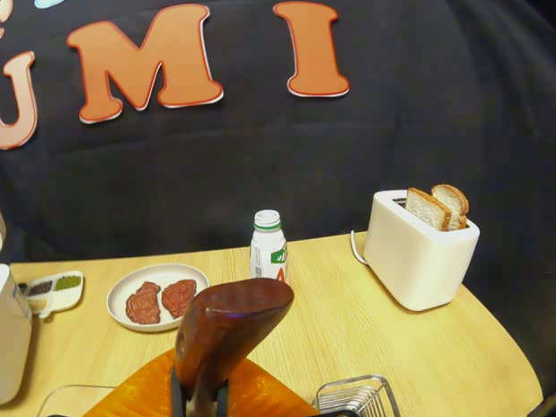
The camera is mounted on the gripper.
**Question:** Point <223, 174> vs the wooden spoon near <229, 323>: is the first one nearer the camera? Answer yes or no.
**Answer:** No.

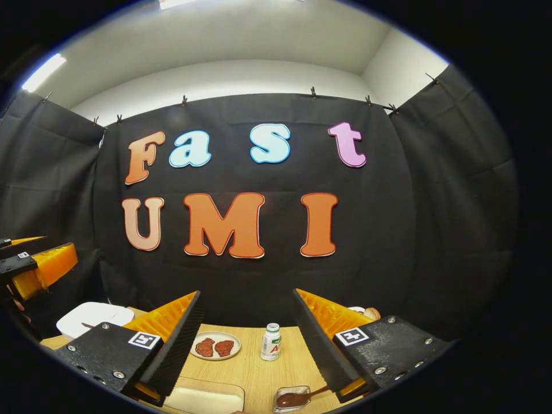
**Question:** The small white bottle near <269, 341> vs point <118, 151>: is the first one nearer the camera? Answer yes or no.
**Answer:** Yes.

